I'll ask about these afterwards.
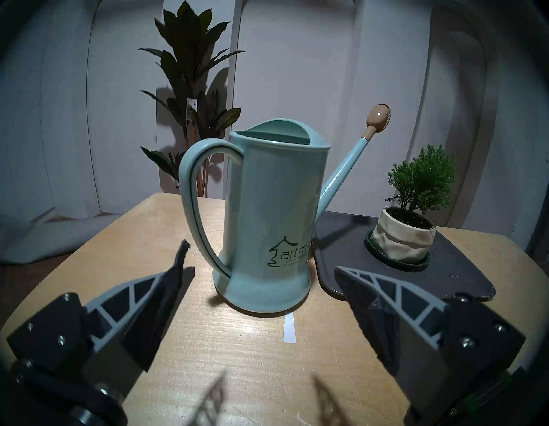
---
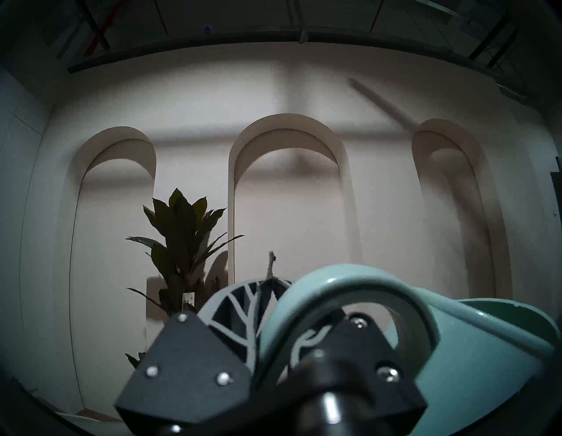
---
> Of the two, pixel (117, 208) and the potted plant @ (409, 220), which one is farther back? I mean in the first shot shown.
pixel (117, 208)
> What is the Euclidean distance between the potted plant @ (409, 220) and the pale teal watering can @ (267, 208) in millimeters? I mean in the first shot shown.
around 325 millimetres
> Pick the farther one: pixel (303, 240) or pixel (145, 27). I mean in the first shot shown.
pixel (145, 27)
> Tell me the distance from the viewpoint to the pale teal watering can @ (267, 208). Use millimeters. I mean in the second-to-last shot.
around 215 millimetres
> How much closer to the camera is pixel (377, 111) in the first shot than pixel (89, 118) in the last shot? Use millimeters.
1088 millimetres
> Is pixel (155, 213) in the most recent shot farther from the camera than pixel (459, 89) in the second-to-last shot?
no
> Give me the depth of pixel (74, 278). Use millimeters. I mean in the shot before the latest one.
around 256 millimetres
